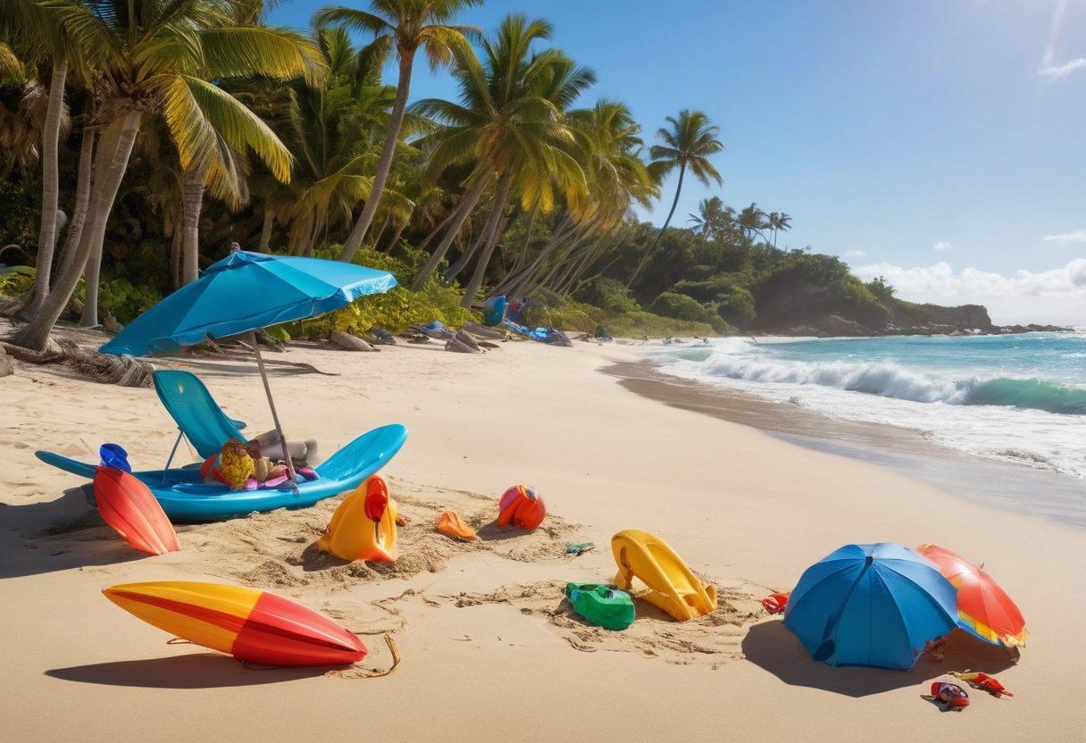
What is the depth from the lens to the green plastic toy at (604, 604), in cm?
319.9
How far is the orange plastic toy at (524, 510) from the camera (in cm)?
450.0
